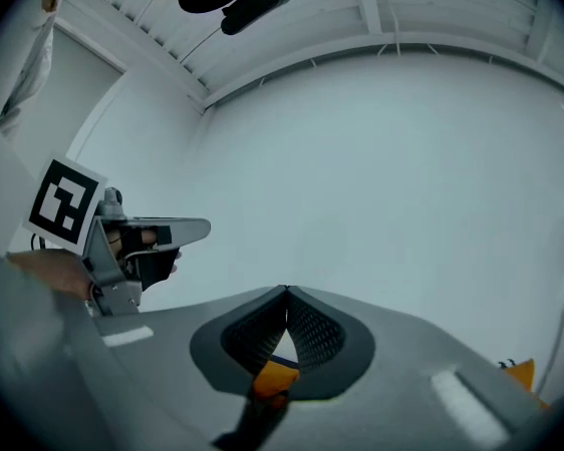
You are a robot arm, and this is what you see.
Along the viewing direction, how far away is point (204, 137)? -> Somewhere near 1337 millimeters.
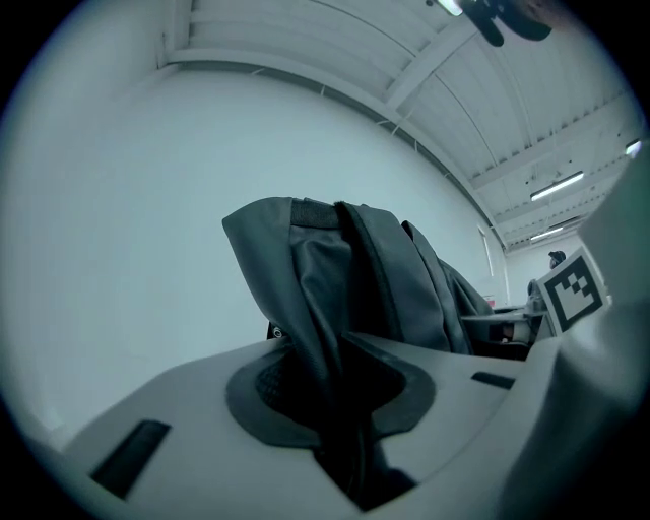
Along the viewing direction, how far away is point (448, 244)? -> Somewhere near 1056 millimeters.
